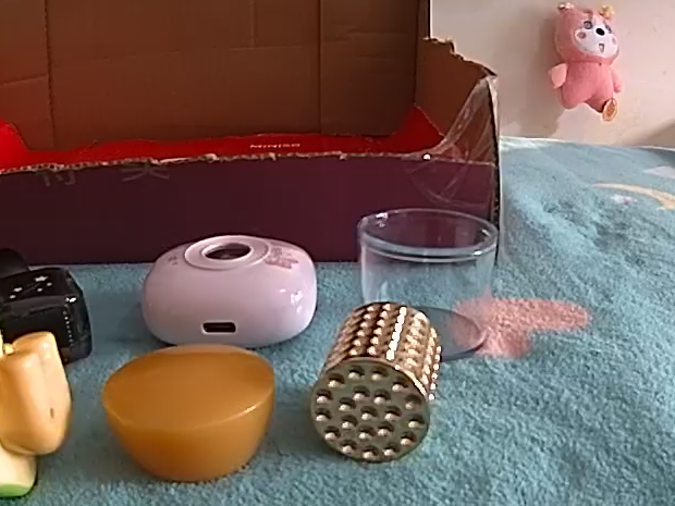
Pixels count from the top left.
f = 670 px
If this photo were flipped horizontally, which side would the cardboard tray located at x=154, y=106 be on, right or left?
right

Poking the cardboard tray located at x=154, y=106 so it moves away from the image's vertical centre line: right or left side?
right

